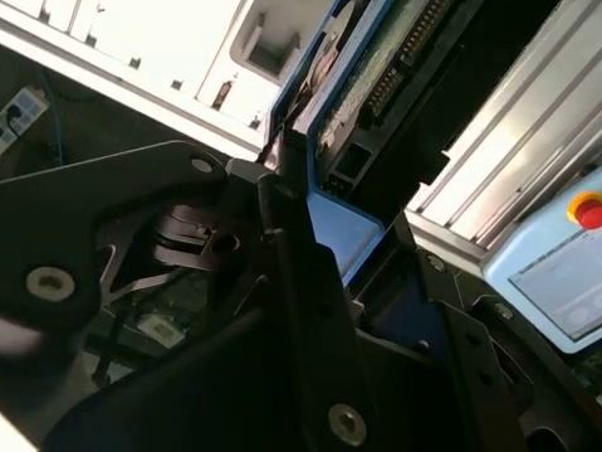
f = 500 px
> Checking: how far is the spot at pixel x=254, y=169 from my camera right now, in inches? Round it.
5 inches
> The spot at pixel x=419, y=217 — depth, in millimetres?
537 millimetres
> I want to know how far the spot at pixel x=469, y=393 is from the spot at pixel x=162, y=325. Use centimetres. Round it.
175 centimetres
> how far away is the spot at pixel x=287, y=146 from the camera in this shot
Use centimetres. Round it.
15 centimetres
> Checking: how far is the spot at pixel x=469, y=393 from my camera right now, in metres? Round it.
0.09 metres
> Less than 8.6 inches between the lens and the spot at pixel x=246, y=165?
Yes
